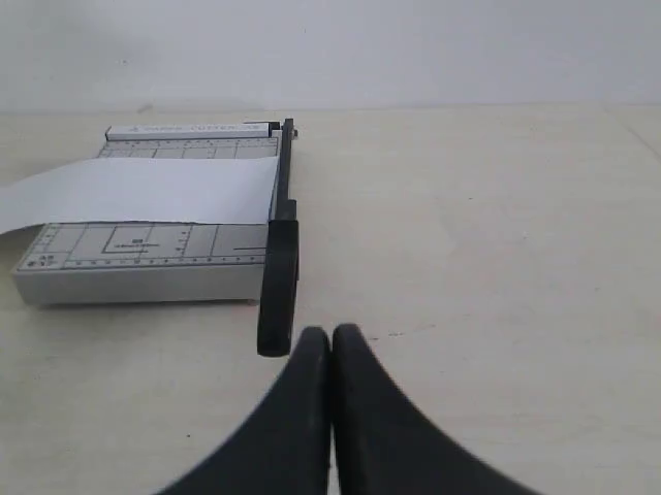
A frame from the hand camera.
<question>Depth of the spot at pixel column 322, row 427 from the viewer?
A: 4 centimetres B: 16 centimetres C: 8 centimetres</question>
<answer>C</answer>
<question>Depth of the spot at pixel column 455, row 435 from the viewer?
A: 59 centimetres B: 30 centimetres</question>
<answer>B</answer>
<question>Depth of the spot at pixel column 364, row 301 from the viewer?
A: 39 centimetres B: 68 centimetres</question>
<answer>A</answer>
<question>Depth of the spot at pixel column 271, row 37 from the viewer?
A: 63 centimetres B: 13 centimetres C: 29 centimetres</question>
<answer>A</answer>
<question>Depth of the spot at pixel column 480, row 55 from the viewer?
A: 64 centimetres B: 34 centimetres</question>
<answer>A</answer>
